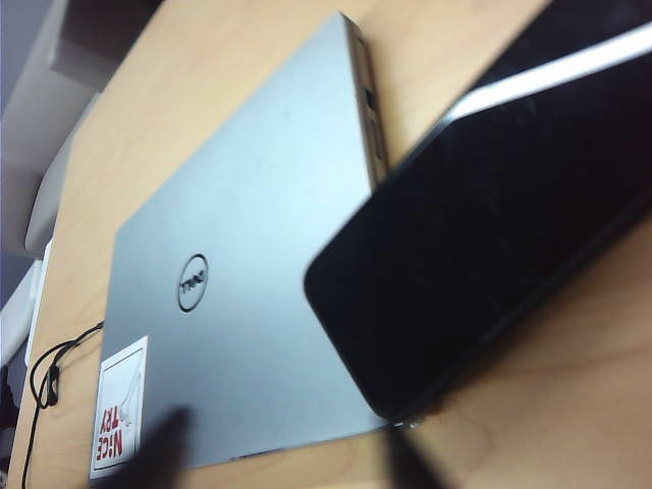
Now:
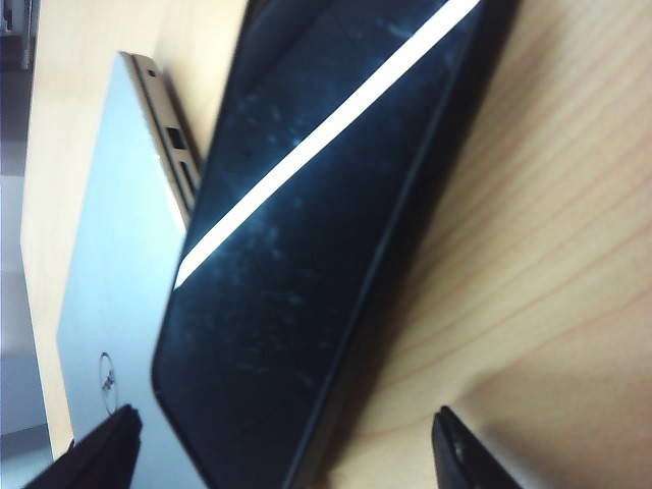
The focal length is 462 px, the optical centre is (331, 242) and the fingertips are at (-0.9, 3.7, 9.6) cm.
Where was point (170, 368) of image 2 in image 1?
[329, 271]
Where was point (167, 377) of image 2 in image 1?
[322, 277]
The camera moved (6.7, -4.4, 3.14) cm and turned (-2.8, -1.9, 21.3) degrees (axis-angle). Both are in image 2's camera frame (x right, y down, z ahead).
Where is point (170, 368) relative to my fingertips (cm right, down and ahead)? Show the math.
Same point in image 1: (329, 271)
Lens distortion: small
With the camera's turn undone = (329, 271) rotated by (2.8, 1.9, -21.3) degrees = (350, 245)
Parallax in x = 350 - 170 = 180 px
Pixels from centre = 350 - 331 = 19 px
Depth = (focal length * move right - pixels from centre * move ahead) / parallax = (462 * 6.7 - 19 * 3.14) / 180 = (3095.4 - 59.66) / 180 = 3035.74 / 180 = 16.9 cm
Right of the camera = (x - centre x) * depth / focal length = (170 - 331) * 16.9 / 462 = -5.9 cm
Down from the camera = (y - centre y) * depth / focal length = (368 - 242) * 16.9 / 462 = 4.6 cm
Offset = (right, down, depth) - fingertips = (-5.9, 4.6, 16.9) - (-0.9, 3.7, 9.6) = (-5.0, 0.9, 7.3) cm
Between the fingers? no
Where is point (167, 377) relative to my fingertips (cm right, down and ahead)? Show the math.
Same point in image 1: (322, 277)
Lens distortion: small
With the camera's turn undone = (322, 277) rotated by (2.8, 1.9, -21.3) degrees = (346, 253)
Parallax in x = 346 - 167 = 179 px
Pixels from centre = 346 - 331 = 15 px
Depth = (focal length * move right - pixels from centre * move ahead) / parallax = (462 * 6.7 - 15 * 3.14) / 179 = (3095.4 - 47.1) / 179 = 3048.3 / 179 = 17.0 cm
Right of the camera = (x - centre x) * depth / focal length = (167 - 331) * 17.0 / 462 = -6.0 cm
Down from the camera = (y - centre y) * depth / focal length = (377 - 242) * 17.0 / 462 = 5.0 cm
Offset = (right, down, depth) - fingertips = (-6.0, 5.0, 17.0) - (-0.9, 3.7, 9.6) = (-5.1, 1.3, 7.4) cm
Between the fingers? no
